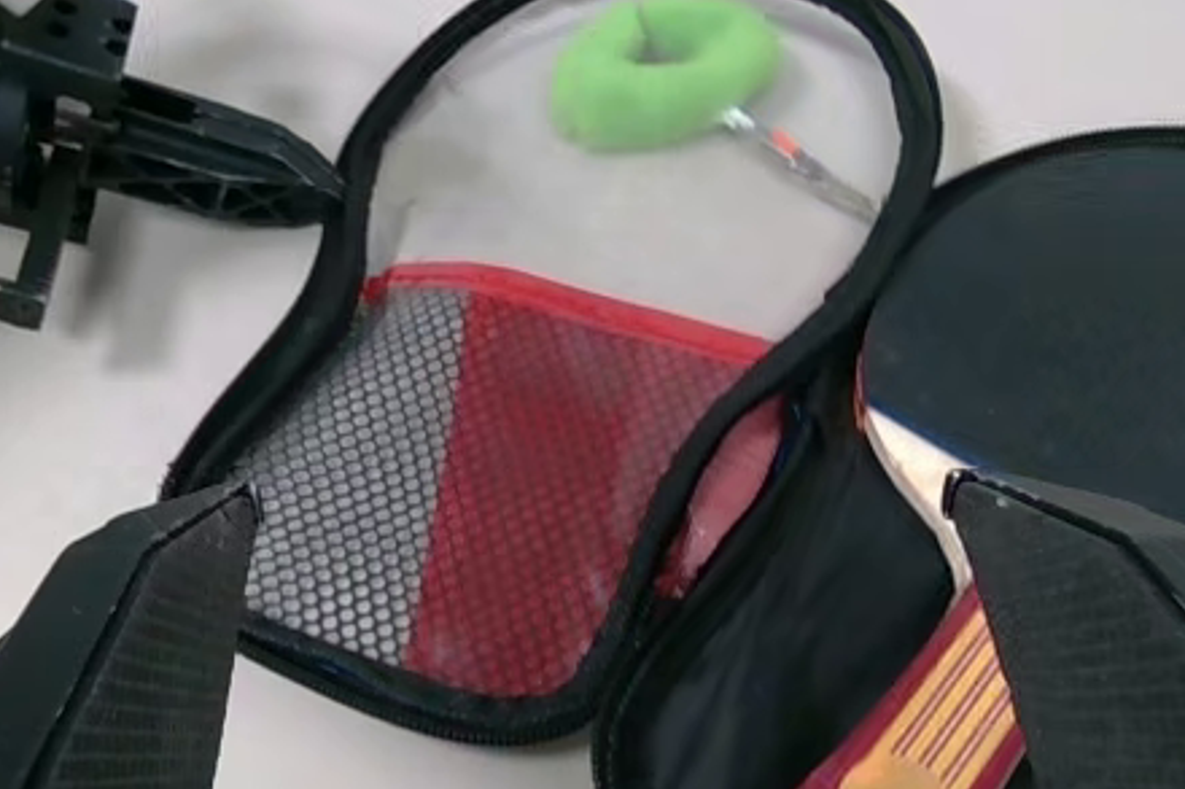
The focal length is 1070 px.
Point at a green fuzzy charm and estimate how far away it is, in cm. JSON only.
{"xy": [650, 74], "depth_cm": 33.7}
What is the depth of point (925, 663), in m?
0.226
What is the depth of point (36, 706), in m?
0.066
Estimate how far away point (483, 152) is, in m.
0.339
